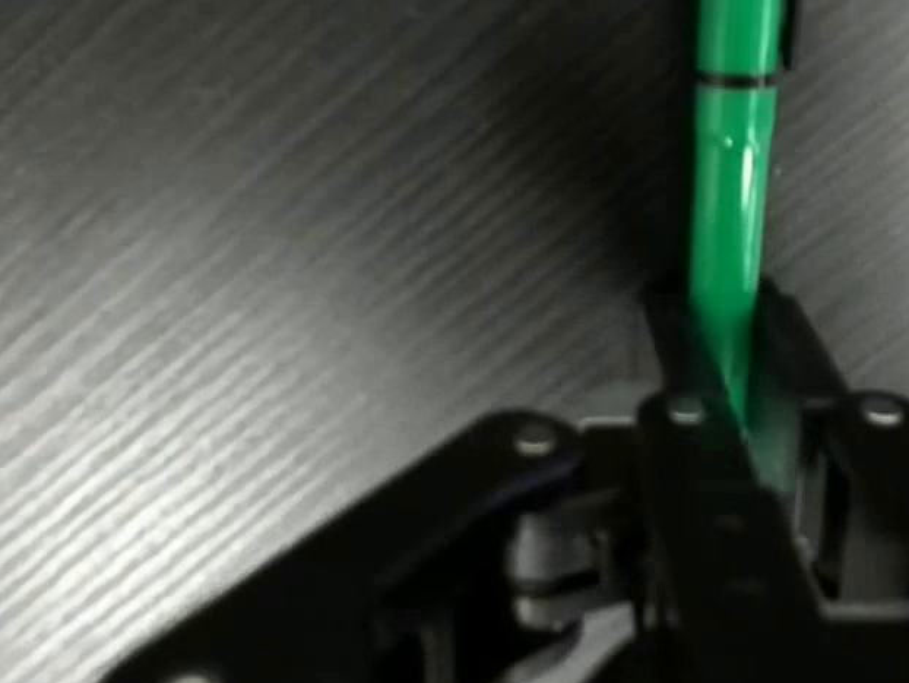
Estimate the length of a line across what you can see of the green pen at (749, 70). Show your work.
Physical size: about 1.2 cm
Endpoints: (695, 68), (780, 72)
Size in pixels = sqrt((780 - 695)^2 + (72 - 68)^2) = 85 px
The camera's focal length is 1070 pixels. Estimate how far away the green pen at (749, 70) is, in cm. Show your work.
Distance = focal length * physical size / size in pixels = 1070 * 1.2 / 85 = 15.1 cm
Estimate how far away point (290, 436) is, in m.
0.17
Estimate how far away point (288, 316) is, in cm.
16.8
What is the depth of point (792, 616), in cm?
8.7
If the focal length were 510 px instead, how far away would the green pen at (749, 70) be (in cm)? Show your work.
Distance = focal length * physical size / size in pixels = 510 * 1.2 / 85 = 7.2 cm
